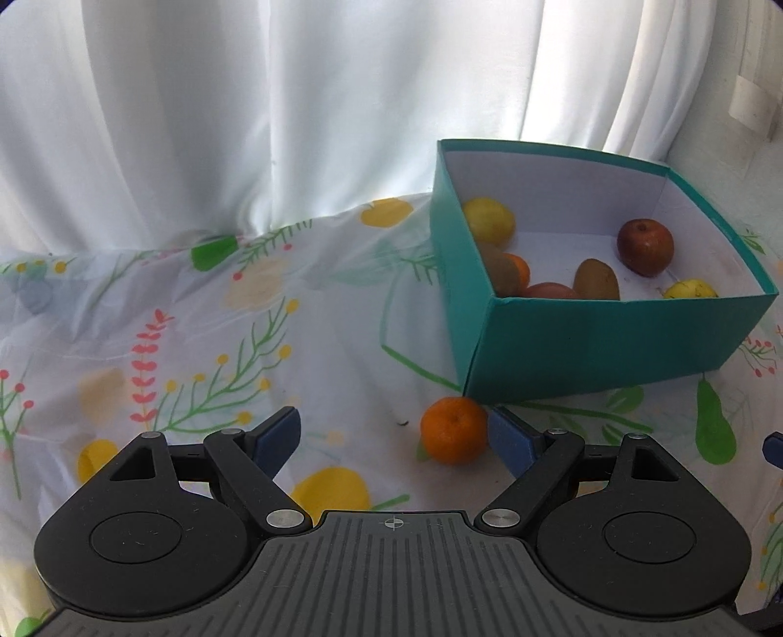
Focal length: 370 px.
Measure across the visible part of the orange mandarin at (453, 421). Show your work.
Actual span ≈ 4.3 cm
Opposite edges: (453, 396), (454, 465)
Apparent span = √((454 - 453)² + (465 - 396)²) = 69 px
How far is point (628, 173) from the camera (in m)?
0.31
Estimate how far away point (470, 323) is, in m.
0.21
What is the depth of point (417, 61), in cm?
29.8
